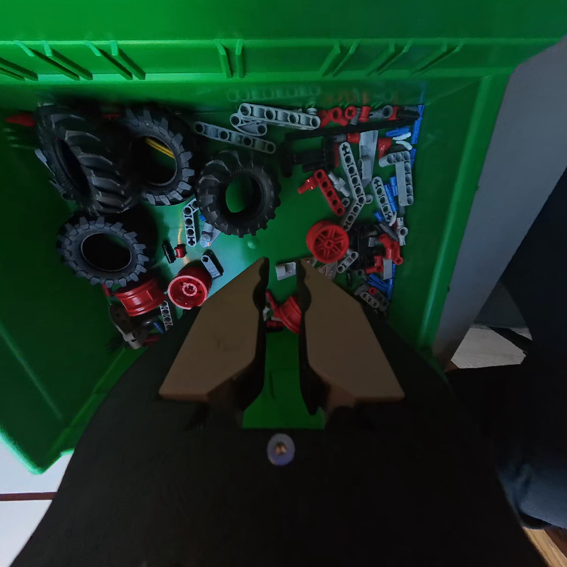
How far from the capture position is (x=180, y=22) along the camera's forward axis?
0.080 meters

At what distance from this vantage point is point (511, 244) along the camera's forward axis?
23.4cm

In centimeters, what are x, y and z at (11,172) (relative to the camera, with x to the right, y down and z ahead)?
(-15.4, -6.3, 13.5)

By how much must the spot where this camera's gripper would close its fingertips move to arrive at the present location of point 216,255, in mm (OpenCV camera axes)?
(-57, -8, 49)

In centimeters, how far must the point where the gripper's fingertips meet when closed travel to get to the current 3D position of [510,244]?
23.8

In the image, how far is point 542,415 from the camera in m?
0.196

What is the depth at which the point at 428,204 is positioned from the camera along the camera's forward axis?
0.578ft

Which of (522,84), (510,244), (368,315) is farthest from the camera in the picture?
(510,244)

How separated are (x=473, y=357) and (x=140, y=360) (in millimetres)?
1743

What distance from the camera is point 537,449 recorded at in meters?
0.191

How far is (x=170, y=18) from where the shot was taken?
7.8cm

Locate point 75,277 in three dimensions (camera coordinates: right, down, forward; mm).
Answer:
(-151, -4, 172)

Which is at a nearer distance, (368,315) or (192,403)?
(192,403)

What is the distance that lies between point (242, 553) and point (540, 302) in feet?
1.007

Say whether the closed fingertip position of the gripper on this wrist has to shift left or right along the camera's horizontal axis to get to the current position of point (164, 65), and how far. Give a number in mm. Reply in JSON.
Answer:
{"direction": "left", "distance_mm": 52}

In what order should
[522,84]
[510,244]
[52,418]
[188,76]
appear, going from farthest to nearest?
1. [510,244]
2. [522,84]
3. [52,418]
4. [188,76]

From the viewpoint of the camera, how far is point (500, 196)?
0.696 ft

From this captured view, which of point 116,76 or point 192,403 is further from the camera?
point 116,76

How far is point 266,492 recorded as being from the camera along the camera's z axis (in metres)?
0.044

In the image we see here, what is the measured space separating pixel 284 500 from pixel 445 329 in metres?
0.295

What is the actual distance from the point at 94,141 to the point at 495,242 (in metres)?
0.322

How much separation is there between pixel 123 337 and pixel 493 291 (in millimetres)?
465

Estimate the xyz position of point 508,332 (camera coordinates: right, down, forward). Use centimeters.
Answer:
(60.6, 13.1, 64.2)

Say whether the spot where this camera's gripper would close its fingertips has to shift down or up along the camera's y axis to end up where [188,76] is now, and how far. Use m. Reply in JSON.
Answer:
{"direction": "up", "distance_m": 0.083}

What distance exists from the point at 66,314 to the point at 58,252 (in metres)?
0.043

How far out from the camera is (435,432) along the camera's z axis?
0.185 feet

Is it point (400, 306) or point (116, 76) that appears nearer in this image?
point (116, 76)
